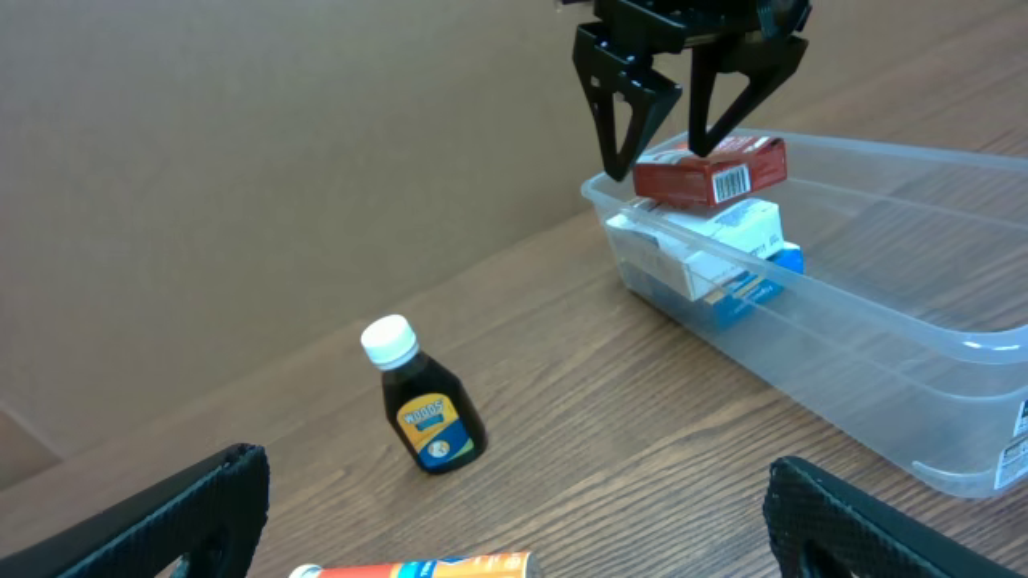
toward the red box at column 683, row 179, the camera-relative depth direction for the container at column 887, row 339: farther
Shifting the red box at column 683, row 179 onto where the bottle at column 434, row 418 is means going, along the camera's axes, 16.3 centimetres left, 15.4 centimetres down and 2.3 centimetres back.
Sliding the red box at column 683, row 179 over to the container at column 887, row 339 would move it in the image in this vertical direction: down.
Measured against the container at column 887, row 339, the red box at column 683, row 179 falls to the left in the image.
